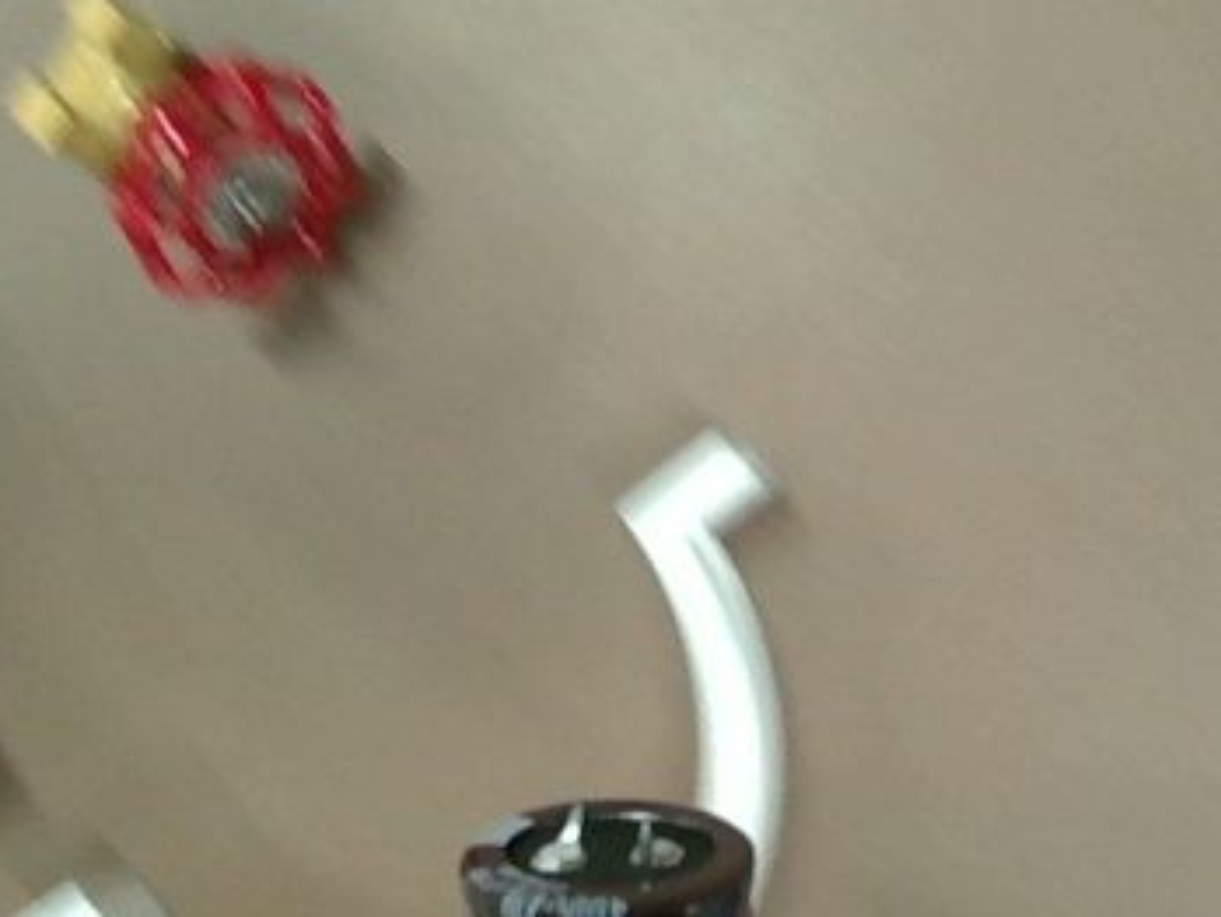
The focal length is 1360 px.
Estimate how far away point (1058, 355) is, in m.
0.27
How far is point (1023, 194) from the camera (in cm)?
26.9
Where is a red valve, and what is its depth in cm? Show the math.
Position in the image: (243, 180)
Opposite edges: (198, 299), (276, 67)
Apparent size = √((276 − 198)² + (299 − 67)²) = 245 px
Actual size ≈ 4.9 cm
Distance = focal length × actual size ÷ apparent size = 1360 × 4.9 ÷ 245 = 27.2 cm
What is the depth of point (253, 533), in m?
0.30
